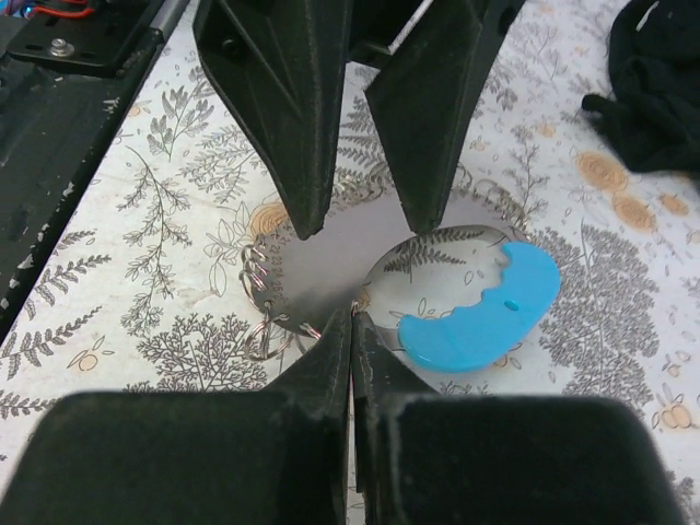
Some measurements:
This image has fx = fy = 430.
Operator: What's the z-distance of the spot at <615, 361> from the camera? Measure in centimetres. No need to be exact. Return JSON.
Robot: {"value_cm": 22}
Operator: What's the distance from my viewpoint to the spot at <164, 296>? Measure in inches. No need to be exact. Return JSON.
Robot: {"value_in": 8}
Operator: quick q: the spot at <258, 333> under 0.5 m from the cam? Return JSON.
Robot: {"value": true}
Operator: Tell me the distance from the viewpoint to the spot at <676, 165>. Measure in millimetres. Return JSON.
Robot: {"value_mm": 307}
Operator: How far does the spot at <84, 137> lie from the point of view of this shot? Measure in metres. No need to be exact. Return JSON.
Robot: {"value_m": 0.26}
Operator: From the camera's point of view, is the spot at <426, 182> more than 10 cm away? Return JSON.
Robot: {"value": true}
